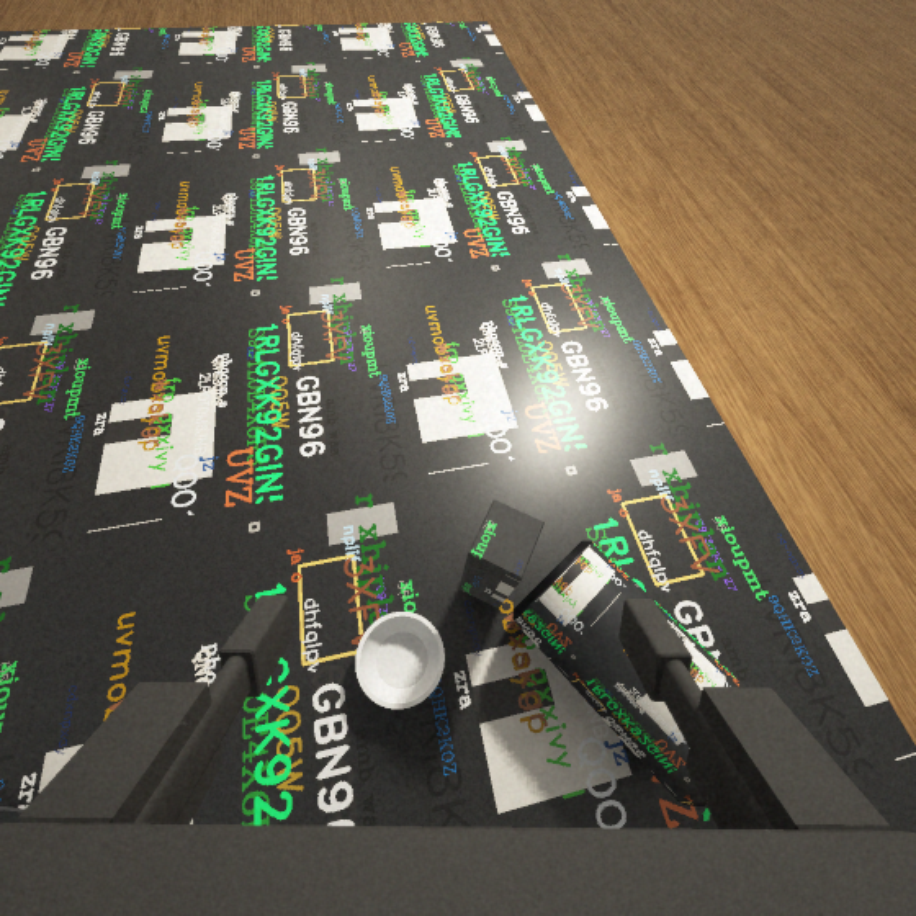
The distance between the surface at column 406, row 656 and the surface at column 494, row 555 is 10.4 centimetres.
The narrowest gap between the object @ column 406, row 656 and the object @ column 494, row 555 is 2.9 centimetres.
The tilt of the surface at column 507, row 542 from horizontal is 0°.
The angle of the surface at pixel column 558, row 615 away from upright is 52°.
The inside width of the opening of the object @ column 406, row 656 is 4.6 centimetres.
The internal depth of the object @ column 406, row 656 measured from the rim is 1.5 centimetres.
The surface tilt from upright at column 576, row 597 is 75°.
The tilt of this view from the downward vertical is 28°.
